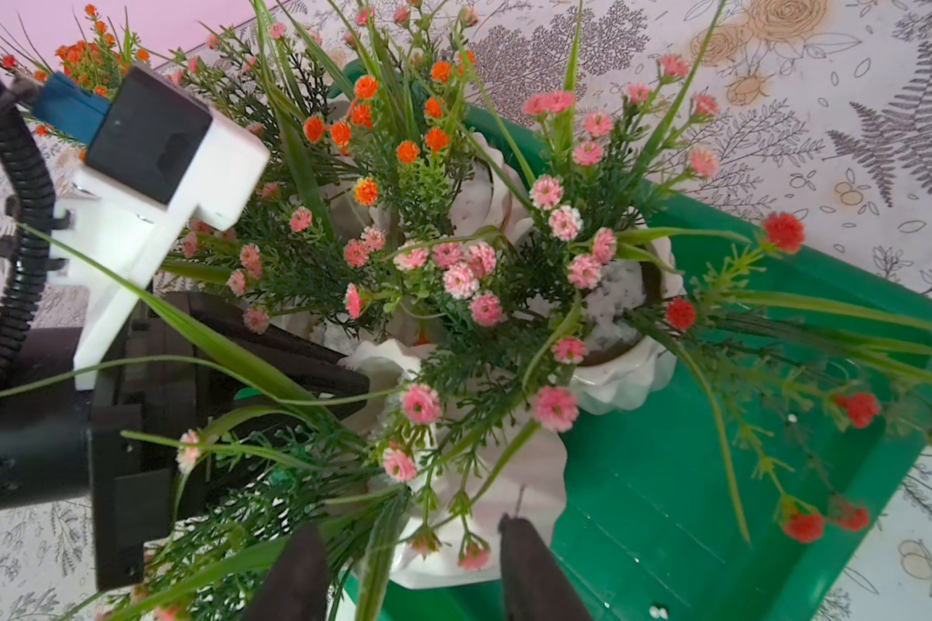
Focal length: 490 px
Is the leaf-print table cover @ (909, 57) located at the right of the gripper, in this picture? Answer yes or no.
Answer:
Yes.
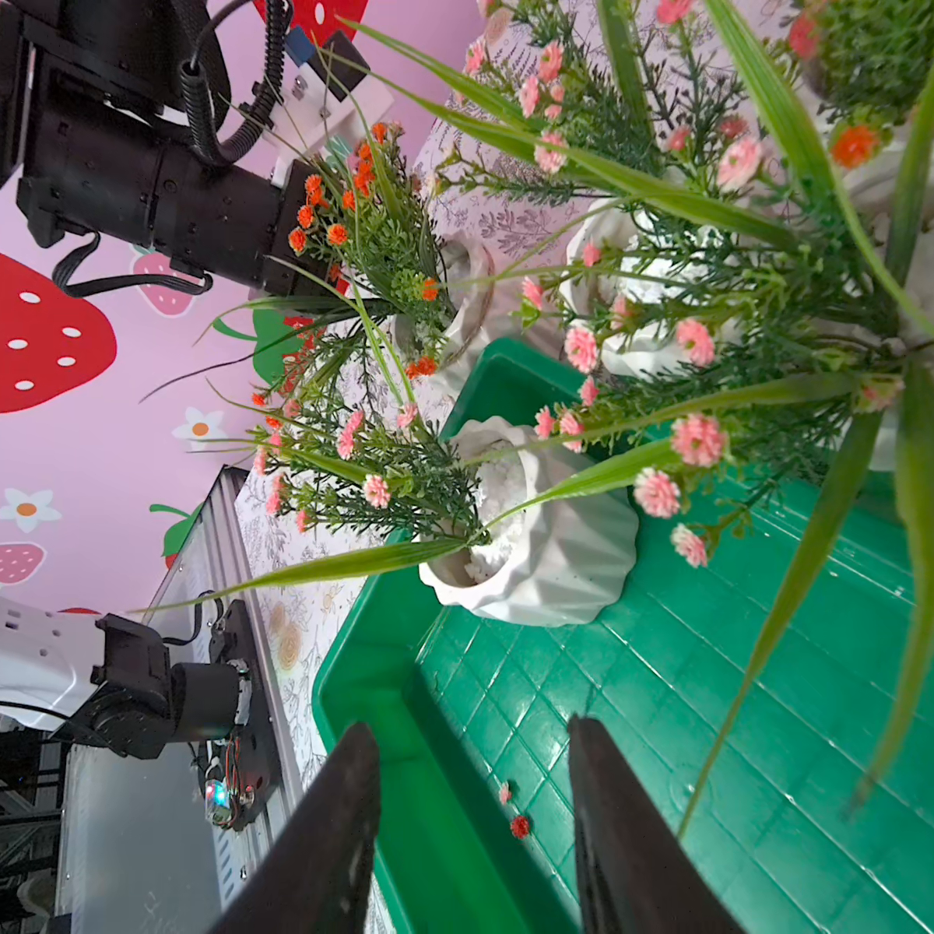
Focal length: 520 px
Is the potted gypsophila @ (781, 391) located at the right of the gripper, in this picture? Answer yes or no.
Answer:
Yes.
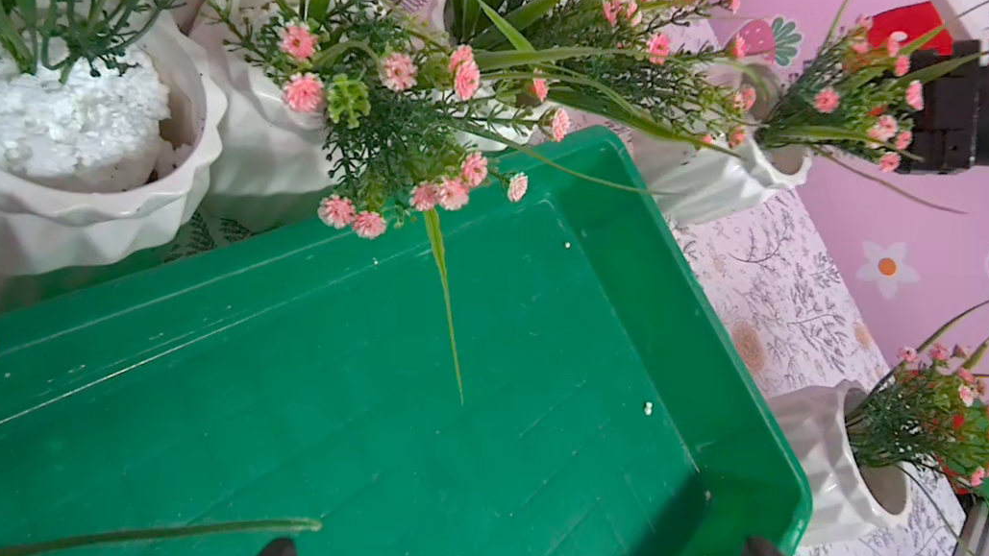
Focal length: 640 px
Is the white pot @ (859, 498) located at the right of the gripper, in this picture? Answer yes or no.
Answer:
Yes.
